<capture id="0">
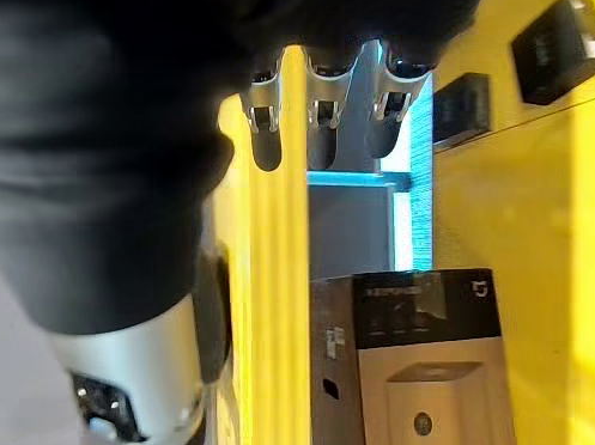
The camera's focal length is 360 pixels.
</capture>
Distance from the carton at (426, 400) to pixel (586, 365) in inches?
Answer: 8.3
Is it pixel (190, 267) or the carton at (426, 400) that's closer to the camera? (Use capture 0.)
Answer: pixel (190, 267)
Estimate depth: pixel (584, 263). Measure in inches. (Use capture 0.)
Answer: 18.0
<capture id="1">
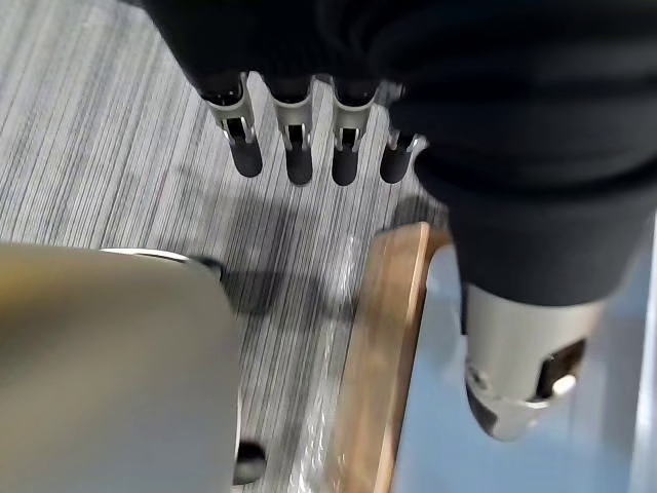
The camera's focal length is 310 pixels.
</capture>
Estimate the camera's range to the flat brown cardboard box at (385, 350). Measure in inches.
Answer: 22.0
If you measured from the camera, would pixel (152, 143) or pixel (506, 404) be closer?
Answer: pixel (506, 404)
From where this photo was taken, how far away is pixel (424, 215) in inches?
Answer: 25.5
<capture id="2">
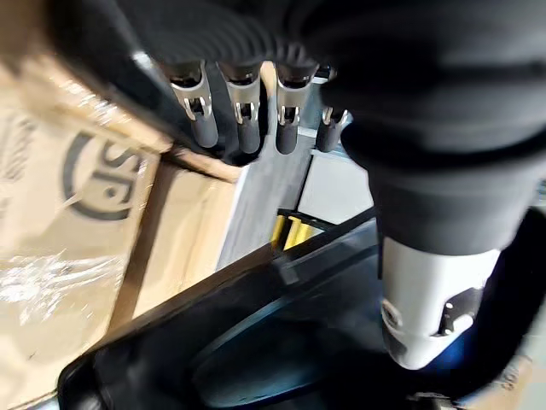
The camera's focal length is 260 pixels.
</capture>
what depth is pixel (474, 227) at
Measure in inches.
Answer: 2.3
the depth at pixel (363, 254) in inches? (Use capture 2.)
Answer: 5.4
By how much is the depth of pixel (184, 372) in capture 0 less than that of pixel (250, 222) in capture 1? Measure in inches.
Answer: 17.9
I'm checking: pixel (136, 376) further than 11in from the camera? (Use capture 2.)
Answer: no
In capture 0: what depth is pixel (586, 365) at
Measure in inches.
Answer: 18.2
